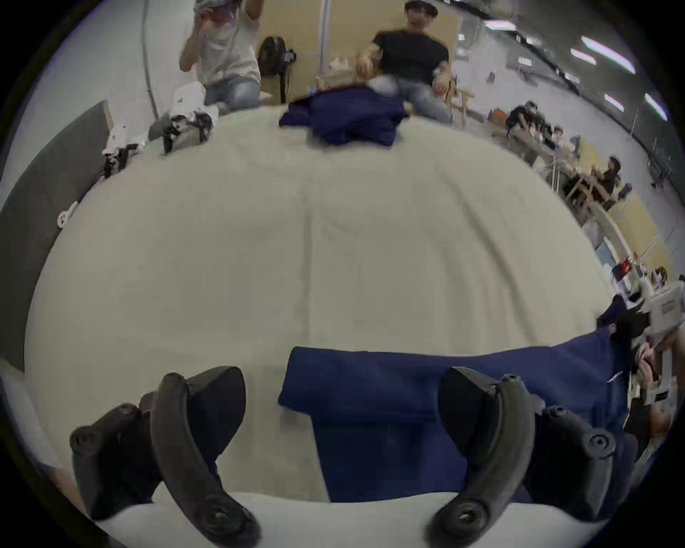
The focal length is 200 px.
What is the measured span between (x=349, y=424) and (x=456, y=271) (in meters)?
0.163

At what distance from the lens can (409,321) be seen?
150 millimetres

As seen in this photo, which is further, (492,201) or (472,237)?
(492,201)

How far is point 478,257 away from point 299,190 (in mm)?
226

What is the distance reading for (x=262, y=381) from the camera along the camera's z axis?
4.72 inches

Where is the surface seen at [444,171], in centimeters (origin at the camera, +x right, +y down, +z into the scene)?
(18.1, -18.6, 30.3)

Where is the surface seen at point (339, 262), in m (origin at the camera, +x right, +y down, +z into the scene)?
(-0.003, -0.011, 0.178)

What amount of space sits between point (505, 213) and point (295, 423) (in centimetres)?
39.0

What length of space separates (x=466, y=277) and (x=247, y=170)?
32.9 cm

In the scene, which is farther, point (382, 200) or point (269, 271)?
point (382, 200)

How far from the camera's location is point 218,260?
172mm

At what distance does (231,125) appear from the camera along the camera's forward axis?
42.6 centimetres

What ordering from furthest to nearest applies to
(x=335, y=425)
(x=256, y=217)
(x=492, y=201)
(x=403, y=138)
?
(x=403, y=138), (x=492, y=201), (x=256, y=217), (x=335, y=425)

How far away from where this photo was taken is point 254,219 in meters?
0.204

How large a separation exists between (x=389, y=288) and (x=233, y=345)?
0.131m

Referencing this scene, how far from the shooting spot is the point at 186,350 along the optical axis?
124mm

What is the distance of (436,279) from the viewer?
0.568 feet

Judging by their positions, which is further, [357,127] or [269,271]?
[357,127]

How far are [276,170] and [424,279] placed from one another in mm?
249

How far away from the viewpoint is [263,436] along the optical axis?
0.325ft

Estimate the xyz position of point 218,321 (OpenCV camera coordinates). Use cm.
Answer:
(-10.0, 3.8, 14.0)

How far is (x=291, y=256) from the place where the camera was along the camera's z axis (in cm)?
17.8

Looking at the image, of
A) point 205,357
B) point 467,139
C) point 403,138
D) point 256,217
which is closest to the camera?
point 205,357
